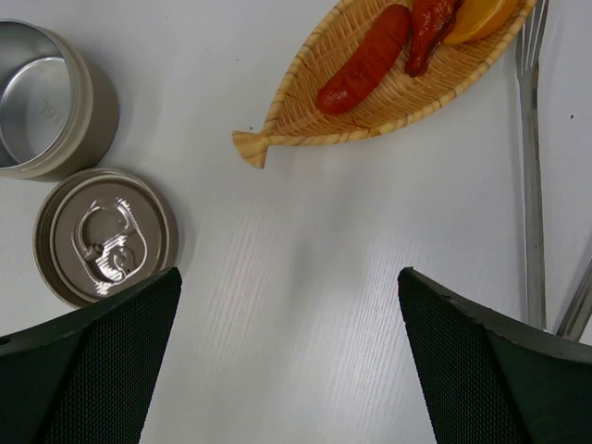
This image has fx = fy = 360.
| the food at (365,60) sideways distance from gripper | right by 0.054 m |
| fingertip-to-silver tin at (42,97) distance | 0.297 m |
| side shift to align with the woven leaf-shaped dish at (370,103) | right by 0.061 m |
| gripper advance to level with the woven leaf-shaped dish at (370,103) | 0.167 m |
